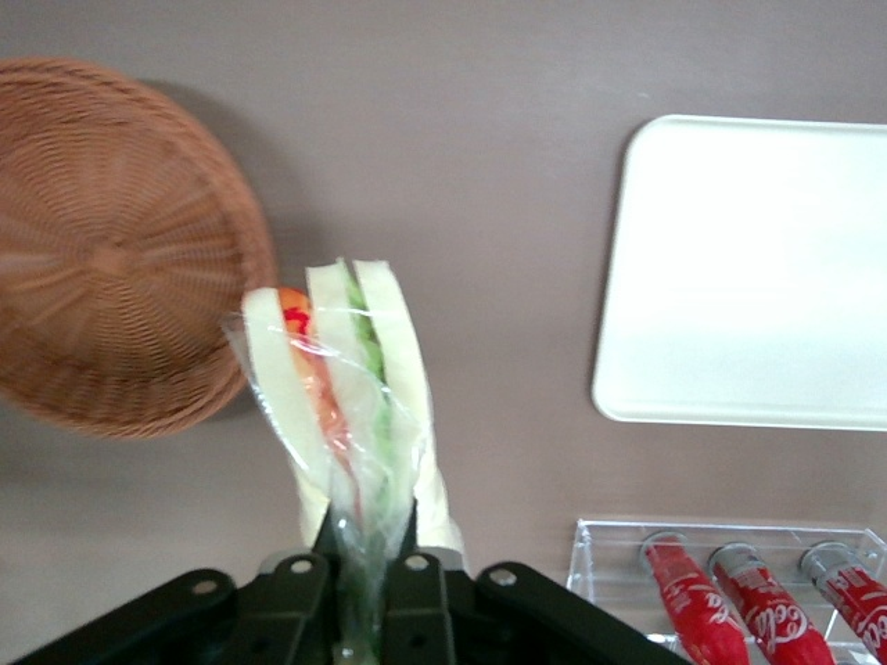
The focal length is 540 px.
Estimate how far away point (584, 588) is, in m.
0.577
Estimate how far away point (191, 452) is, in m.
0.526
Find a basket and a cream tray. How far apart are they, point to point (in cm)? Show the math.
Basket: at (111, 250), depth ~ 44.5 cm
Cream tray: at (756, 263), depth ~ 45.8 cm
Offset across the image ~ 54.4 cm
Depth offset = 45.8 - 44.5 = 1.3 cm
Total distance = sqrt(offset across the image**2 + depth offset**2) = sqrt(54.4**2 + 1.3**2) = 54.4 cm
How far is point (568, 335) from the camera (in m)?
0.483
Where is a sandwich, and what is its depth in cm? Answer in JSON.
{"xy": [340, 395], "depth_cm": 14.1}
